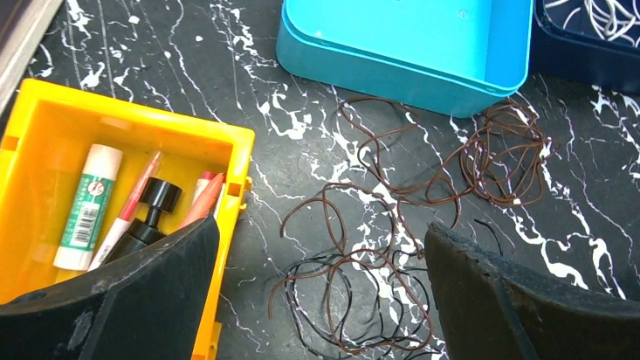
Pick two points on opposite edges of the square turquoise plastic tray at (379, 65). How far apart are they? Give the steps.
Actual size ≈ 18.9 cm
Opposite edges: (276, 43), (530, 43)
Apparent size = 530 - 276 = 254 px
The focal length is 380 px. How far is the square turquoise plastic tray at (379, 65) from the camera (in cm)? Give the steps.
Distance from the camera = focal length * actual size / apparent size = 380 * 18.9 / 254 = 28.3 cm
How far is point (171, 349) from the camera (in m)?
0.106
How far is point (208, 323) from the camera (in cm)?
19.0
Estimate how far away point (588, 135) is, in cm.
35.1
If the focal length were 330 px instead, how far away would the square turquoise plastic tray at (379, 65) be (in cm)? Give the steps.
Distance from the camera = focal length * actual size / apparent size = 330 * 18.9 / 254 = 24.6 cm
